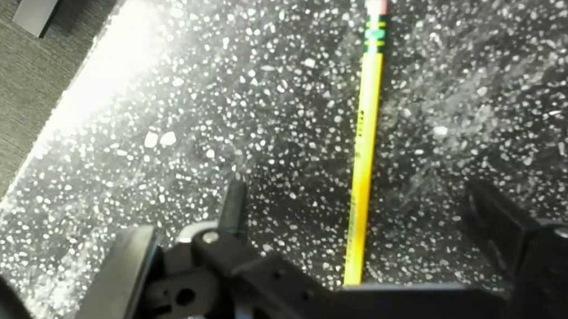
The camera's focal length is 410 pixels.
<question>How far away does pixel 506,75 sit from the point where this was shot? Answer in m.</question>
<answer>0.159 m</answer>
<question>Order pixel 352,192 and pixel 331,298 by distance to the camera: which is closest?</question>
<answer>Pixel 331,298</answer>
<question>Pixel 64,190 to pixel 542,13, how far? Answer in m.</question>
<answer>0.205 m</answer>
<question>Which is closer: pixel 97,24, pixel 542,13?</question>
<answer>Pixel 542,13</answer>
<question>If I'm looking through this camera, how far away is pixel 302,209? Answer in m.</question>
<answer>0.171 m</answer>
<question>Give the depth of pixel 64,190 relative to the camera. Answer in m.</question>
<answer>0.175 m</answer>
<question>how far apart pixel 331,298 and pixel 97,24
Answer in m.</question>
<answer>1.071 m</answer>
